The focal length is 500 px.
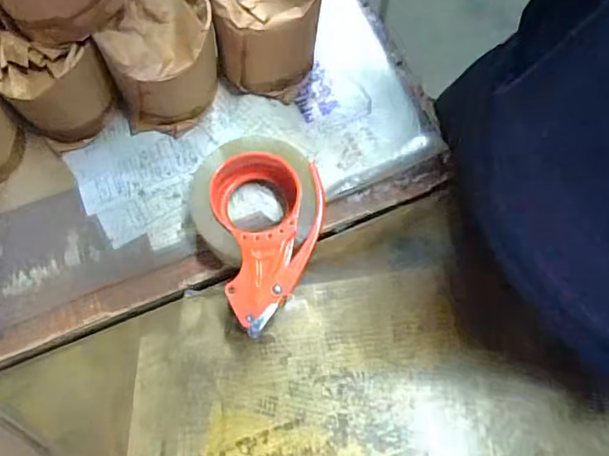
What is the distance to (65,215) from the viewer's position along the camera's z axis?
1.568ft

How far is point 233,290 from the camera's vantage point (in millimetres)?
420

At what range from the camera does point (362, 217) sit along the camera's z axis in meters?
0.502

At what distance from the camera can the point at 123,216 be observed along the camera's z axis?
480mm

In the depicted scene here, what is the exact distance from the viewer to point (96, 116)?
0.466 m

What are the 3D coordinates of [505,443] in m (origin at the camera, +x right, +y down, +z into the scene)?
(0.164, 0.178, 0.471)

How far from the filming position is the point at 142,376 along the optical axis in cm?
45.4

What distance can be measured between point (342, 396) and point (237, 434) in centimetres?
9.7

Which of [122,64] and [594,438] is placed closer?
[122,64]

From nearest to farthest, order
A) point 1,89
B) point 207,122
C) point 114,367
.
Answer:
point 1,89 < point 114,367 < point 207,122

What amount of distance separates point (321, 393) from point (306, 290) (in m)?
0.089

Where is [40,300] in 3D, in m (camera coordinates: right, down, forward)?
(-0.250, 0.070, 0.456)

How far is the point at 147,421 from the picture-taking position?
1.461ft

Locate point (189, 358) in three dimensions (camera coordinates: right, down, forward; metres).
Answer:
(-0.106, 0.118, 0.462)

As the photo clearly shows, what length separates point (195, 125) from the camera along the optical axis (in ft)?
1.657

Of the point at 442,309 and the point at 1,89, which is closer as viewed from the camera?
the point at 1,89

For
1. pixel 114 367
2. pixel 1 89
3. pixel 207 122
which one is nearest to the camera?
pixel 1 89

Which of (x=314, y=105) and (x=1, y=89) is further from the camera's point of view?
(x=314, y=105)

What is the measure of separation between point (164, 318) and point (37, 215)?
16.6cm

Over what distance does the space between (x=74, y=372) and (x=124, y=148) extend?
0.723ft

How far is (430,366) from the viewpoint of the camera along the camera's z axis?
0.479m

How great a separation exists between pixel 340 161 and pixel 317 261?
10.2 centimetres

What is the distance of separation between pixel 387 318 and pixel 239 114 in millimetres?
247
